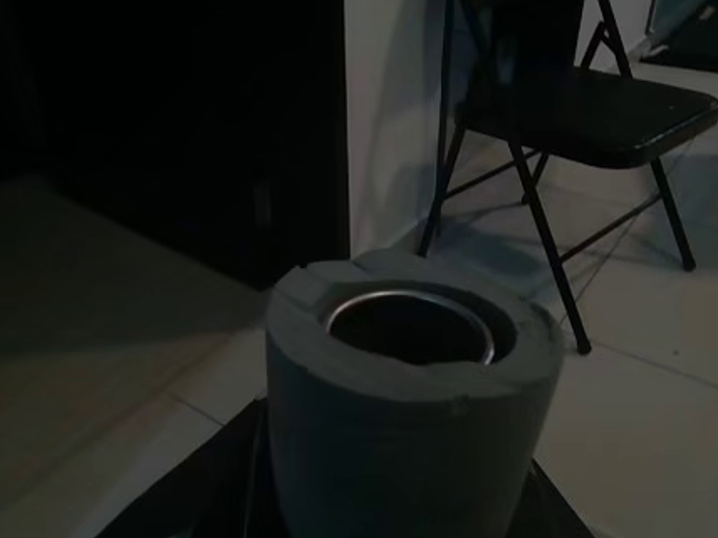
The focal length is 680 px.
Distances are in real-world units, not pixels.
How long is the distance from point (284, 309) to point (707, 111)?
130.5 cm

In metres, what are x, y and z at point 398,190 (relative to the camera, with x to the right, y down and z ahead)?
(0.074, -0.157, 1.366)

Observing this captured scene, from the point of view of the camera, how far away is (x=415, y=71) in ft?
4.157

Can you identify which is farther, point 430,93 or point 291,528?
point 430,93

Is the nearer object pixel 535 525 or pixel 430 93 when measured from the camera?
pixel 535 525

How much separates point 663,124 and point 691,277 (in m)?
0.431

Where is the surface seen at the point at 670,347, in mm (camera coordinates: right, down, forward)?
(549, 140, 1259)

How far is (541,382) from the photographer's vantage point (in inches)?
2.45

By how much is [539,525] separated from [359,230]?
48.11 inches

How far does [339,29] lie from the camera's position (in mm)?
1031

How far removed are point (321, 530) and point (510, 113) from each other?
116.7 cm

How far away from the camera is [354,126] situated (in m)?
1.155

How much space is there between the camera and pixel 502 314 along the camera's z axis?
72 mm

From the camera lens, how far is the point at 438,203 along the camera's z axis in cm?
139.2

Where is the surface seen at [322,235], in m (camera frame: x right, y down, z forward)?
(-0.071, -0.063, 1.263)

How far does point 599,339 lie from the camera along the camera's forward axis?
1279 millimetres

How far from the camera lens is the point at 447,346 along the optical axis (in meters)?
0.076

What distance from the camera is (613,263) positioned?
148.8 centimetres

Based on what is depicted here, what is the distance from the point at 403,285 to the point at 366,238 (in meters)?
1.242

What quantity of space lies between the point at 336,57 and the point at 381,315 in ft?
3.379
